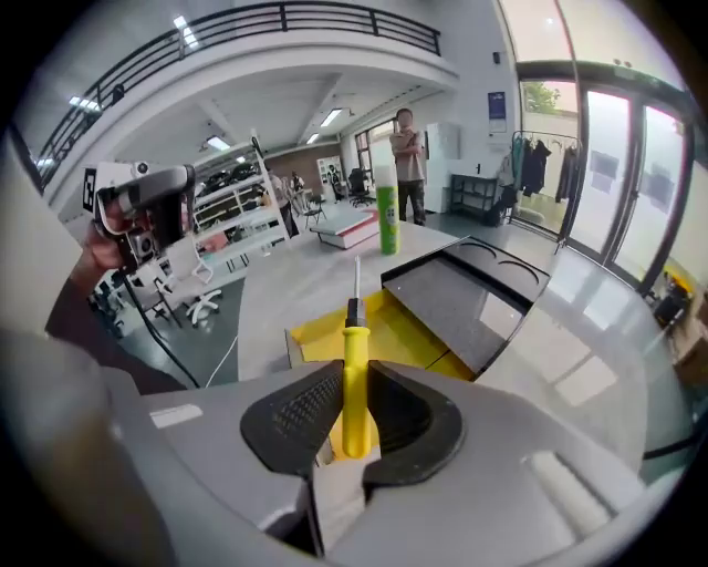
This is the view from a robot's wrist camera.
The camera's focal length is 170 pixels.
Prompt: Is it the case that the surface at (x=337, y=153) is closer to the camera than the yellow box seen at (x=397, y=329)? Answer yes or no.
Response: no

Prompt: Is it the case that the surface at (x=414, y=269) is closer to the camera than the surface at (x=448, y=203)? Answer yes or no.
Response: yes

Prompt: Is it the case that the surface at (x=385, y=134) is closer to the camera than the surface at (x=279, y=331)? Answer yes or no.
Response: no

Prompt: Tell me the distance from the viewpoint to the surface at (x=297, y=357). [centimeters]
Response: The surface at (x=297, y=357) sits about 23.0 cm away.

